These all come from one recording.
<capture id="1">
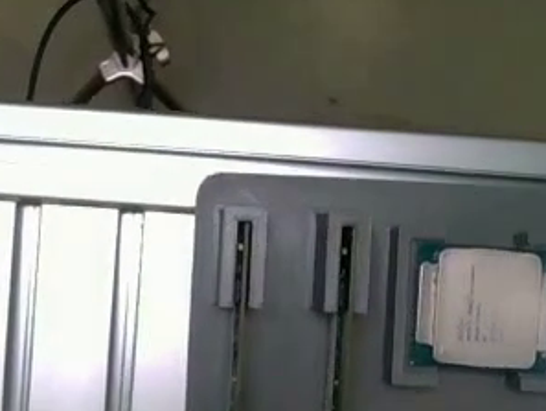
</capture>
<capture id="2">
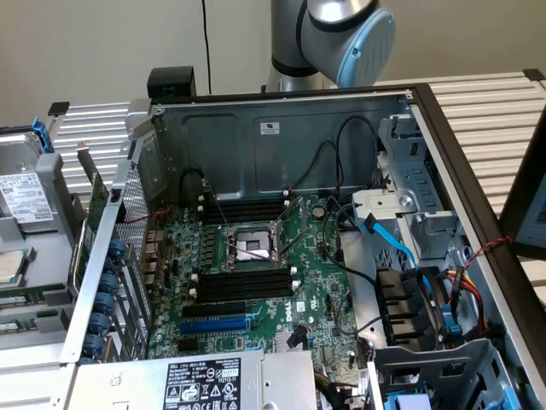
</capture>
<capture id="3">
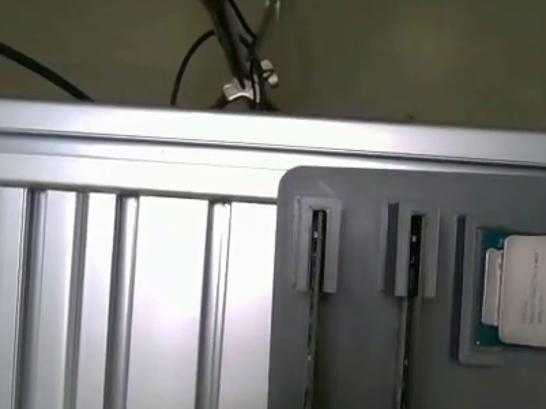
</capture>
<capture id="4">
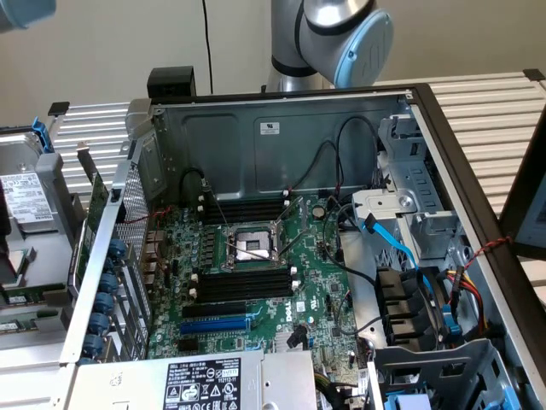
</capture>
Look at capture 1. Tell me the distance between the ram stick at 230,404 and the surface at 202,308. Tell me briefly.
About 37 millimeters apart.
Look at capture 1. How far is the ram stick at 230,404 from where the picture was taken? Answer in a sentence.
It's roughly 258 millimeters from the lens.
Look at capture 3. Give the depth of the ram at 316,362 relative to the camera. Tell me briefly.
About 213 millimeters.
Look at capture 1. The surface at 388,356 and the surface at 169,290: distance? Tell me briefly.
Close to 85 millimeters.
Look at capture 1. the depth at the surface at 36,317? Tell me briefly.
Close to 268 millimeters.
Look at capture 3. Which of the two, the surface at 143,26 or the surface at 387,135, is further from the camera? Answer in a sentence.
That would be the surface at 143,26.
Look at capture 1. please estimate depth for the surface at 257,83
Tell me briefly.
Maybe 1165 millimeters.
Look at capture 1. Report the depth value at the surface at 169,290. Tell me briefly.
Approximately 275 millimeters.
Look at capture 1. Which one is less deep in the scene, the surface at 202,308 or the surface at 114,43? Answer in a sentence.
The surface at 202,308 is the nearer one.
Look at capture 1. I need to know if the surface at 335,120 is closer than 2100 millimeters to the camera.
Yes.
